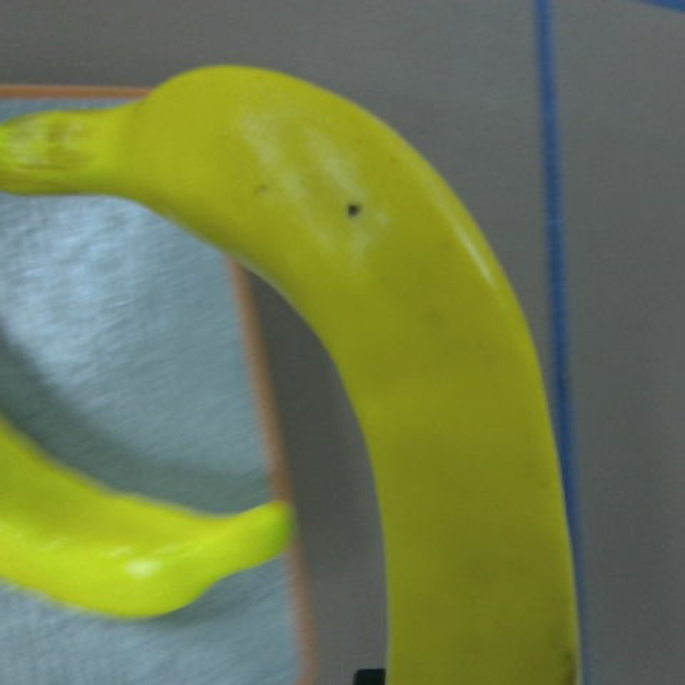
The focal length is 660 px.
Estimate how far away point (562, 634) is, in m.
0.106
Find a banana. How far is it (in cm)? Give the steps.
Location: (263, 163)
Endpoints: (148, 96), (577, 633)
Span in the image = √((577 − 148)² + (633 − 96)²) = 687 px
Real span ≈ 12.2 cm
Depth = focal length × real span ÷ span in the image = 660 × 12.2 ÷ 687 = 11.7 cm
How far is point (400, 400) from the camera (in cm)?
10.7
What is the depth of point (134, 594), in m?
0.214
